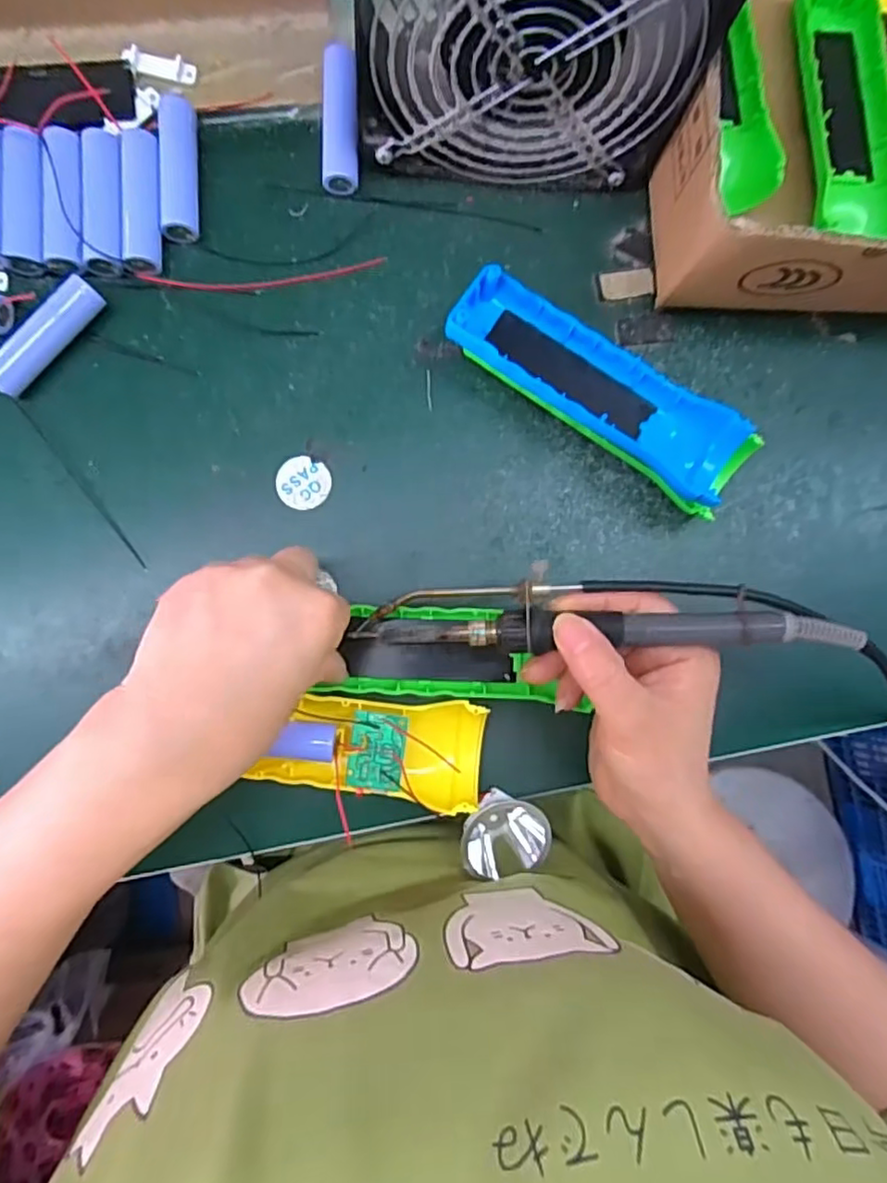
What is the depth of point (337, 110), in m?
0.32
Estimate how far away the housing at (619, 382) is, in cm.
32.8
